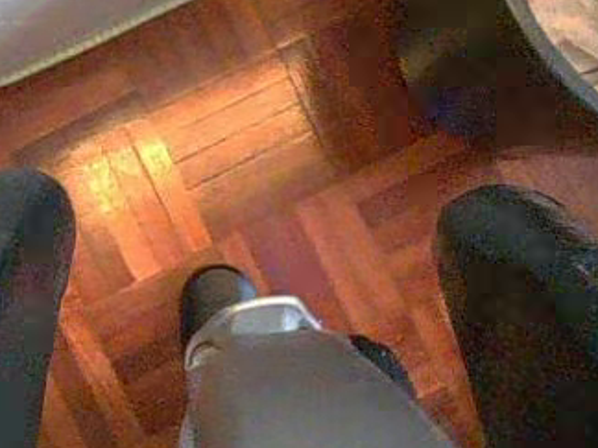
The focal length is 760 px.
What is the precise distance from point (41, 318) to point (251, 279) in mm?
545

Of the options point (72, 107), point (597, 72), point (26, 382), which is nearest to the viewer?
point (26, 382)

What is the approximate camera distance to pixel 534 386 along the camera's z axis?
0.083 meters

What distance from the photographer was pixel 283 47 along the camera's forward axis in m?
0.623

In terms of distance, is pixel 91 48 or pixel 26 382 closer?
pixel 26 382

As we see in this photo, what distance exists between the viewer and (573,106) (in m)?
0.401

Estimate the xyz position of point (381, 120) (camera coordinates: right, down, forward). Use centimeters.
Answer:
(6.7, -8.7, 63.9)

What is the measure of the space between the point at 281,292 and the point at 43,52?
0.905 ft

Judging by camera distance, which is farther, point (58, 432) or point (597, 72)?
point (58, 432)

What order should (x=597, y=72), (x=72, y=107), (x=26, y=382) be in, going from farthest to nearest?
(x=72, y=107) > (x=597, y=72) > (x=26, y=382)

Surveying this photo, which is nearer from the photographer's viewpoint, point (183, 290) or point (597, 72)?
point (597, 72)

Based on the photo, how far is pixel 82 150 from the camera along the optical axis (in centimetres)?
60.3

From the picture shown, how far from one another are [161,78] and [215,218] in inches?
4.93

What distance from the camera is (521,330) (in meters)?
0.085

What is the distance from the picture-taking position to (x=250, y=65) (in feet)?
2.037

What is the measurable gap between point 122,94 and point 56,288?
1.765 ft

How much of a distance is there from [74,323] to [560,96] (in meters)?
0.409

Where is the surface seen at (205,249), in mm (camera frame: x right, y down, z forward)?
(-79, 22, 622)

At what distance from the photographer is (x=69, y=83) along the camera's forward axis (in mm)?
600

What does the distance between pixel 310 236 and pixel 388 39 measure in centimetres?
17.9

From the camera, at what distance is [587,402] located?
0.240 ft

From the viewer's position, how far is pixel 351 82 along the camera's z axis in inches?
25.05

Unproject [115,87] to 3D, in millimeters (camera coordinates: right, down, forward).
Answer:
(-153, -113, 605)
